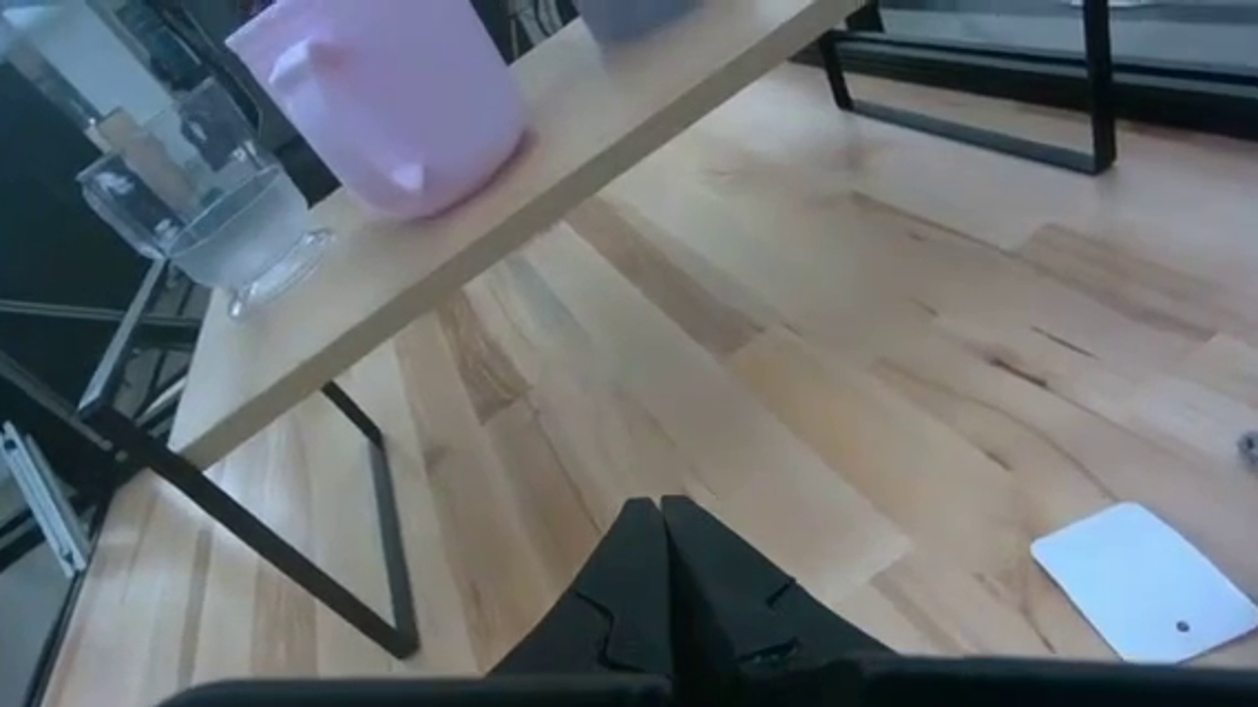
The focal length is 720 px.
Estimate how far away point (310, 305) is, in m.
0.300
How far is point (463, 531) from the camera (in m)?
0.389
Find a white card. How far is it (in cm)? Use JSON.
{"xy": [1152, 595], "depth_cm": 20.8}
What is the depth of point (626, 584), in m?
0.075
